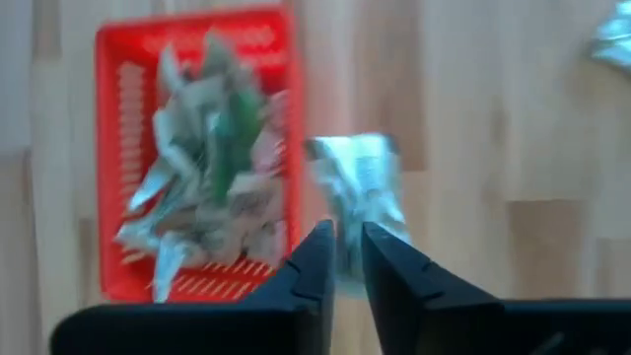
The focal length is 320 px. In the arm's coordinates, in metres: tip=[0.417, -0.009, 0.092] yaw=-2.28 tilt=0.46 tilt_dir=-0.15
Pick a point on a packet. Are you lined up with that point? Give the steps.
Packet: at (353, 162)
Where the gripper would land: (376, 213)
Gap right in the picture ≈ -0.002 m
Gap up in the picture ≈ 0.026 m
Picture right, in the arm's axes = (cos(yaw), sin(yaw)) = (cos(-2.28), sin(-2.28)) = (-0.651, -0.759)
Picture up, in the arm's axes = (-sin(yaw), cos(yaw)) = (0.759, -0.651)
Move = gap right * picture right + gap up * picture up = -0.002 * (-0.651, -0.759) + 0.026 * (0.759, -0.651) = (0.021, -0.015) m
Goal = tip + move = (0.417, -0.009) + (0.021, -0.015) = (0.438, -0.024) m
Distance to move = sqrt(0.021^2 + (-0.015)^2) = 0.026 m
Lined up (within 0.02 m)? 0.026 >= 0.02, so no
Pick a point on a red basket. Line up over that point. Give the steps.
Red basket: at (130, 58)
Where the gripper would land: (376, 213)
Gap right in the picture ≈ -0.153 m
Gap up in the picture ≈ 0.100 m
Picture right, in the arm's axes = (cos(yaw), sin(yaw)) = (cos(-2.28), sin(-2.28)) = (-0.651, -0.759)
Picture up, in the arm's axes = (-sin(yaw), cos(yaw)) = (0.759, -0.651)
Move = gap right * picture right + gap up * picture up = -0.153 * (-0.651, -0.759) + 0.100 * (0.759, -0.651) = (0.176, 0.051) m
Goal = tip + move = (0.417, -0.009) + (0.176, 0.051) = (0.593, 0.042) m
Distance to move = sqrt(0.176^2 + 0.051^2) = 0.183 m
Lined up to begin with (within 0.02 m)? 0.183 >= 0.02, so no
